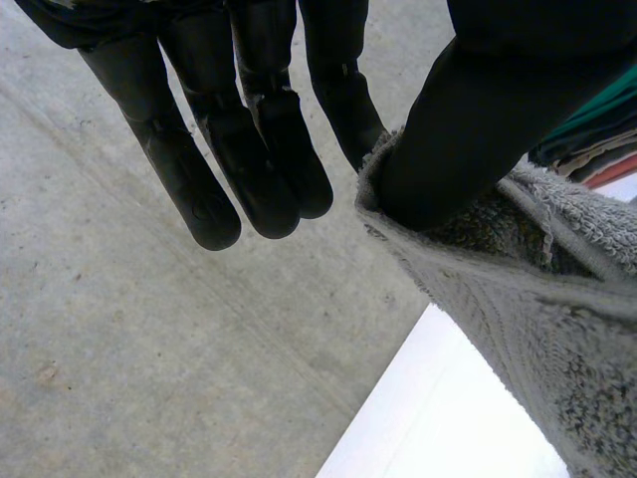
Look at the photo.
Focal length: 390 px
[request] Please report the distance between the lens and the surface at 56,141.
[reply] It's about 637 mm away.
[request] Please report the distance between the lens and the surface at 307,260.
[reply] It's about 734 mm away.
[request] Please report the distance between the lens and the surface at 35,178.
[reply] It's about 611 mm away.
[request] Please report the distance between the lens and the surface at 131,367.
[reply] It's about 583 mm away.
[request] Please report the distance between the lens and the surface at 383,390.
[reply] It's about 667 mm away.
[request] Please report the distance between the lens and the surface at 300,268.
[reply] It's about 724 mm away.
